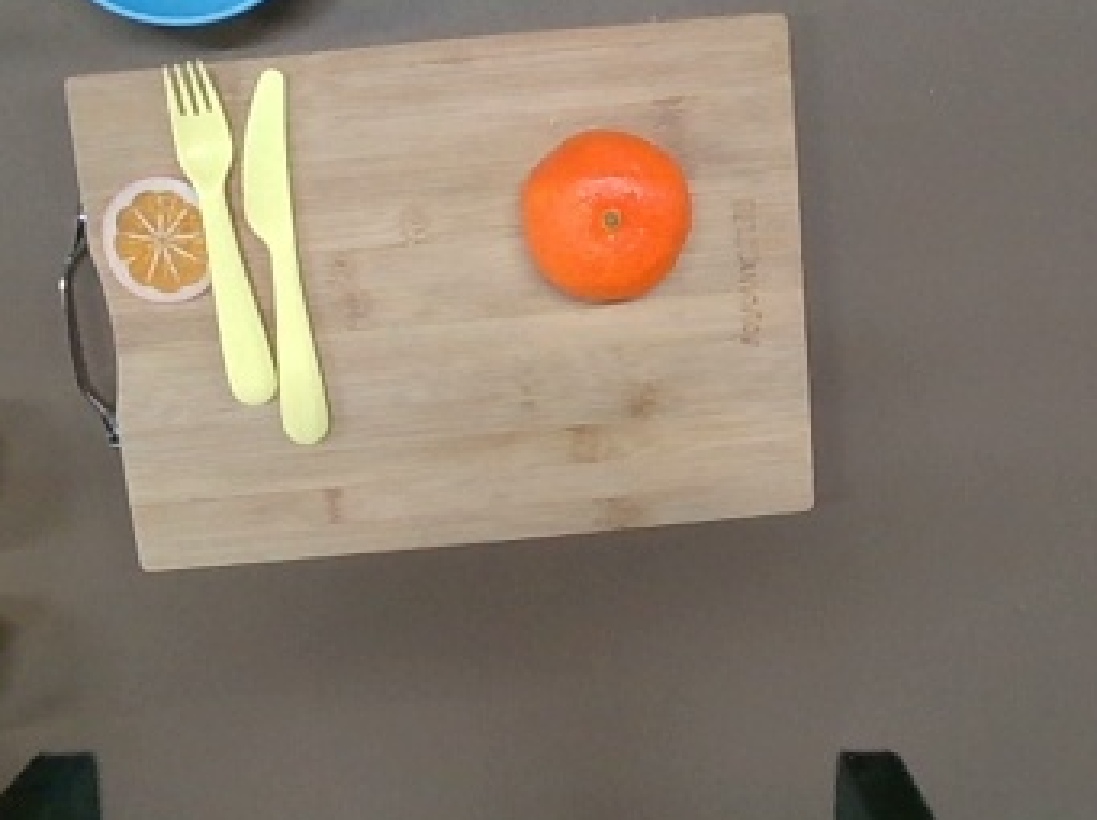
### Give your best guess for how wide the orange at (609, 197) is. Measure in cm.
I'd say 7.1 centimeters.

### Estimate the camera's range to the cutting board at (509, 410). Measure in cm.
Approximately 59.4 centimeters.

